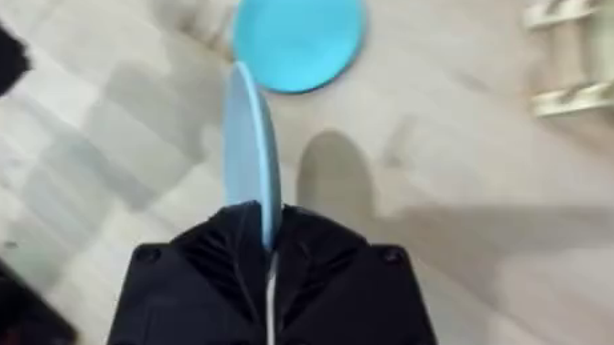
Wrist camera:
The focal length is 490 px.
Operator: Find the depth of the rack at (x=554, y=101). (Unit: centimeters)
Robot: 37.8 cm
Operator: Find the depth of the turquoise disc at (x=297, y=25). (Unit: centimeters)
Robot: 43.0 cm
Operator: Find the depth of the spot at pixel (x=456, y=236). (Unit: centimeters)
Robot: 39.8 cm
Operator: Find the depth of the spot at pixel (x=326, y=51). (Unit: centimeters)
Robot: 42.2 cm
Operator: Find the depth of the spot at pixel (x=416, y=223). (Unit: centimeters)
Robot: 40.4 cm
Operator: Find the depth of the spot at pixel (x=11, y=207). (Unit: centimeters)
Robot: 47.2 cm
